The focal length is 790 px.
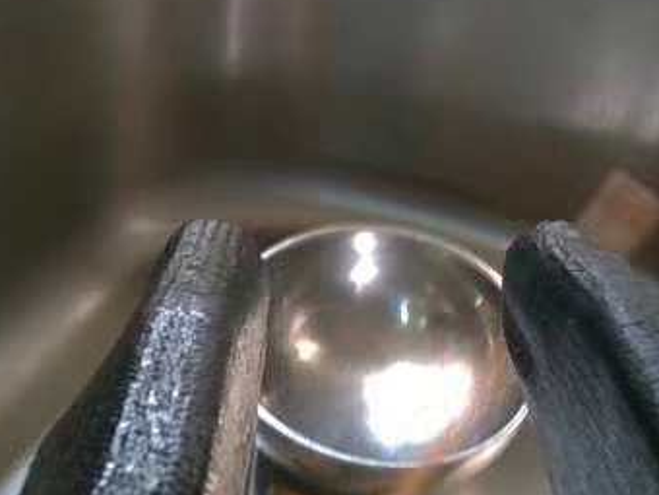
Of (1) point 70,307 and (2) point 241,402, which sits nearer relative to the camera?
(2) point 241,402

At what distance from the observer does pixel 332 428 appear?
35.9 cm

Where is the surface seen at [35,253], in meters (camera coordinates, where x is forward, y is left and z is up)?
(0.420, 0.158, -0.003)

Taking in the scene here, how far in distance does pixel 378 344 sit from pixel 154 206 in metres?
0.17

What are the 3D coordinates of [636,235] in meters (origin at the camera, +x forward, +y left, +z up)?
(0.432, -0.169, 0.007)

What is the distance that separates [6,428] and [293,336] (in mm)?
143

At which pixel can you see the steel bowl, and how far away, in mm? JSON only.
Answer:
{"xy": [378, 371], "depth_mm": 382}

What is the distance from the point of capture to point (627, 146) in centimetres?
41.3

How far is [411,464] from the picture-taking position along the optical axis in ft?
1.07

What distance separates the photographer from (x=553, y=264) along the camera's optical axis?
3.50 inches

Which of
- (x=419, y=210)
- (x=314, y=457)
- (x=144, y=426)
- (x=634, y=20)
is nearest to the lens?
(x=144, y=426)

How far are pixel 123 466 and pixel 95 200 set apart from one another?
1.339ft

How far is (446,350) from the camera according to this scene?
1.256 ft

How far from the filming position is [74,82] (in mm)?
398

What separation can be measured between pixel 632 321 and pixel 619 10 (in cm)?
35.7

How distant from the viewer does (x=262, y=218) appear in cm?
48.1

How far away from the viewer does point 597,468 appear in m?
0.08

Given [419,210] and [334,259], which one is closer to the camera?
[334,259]
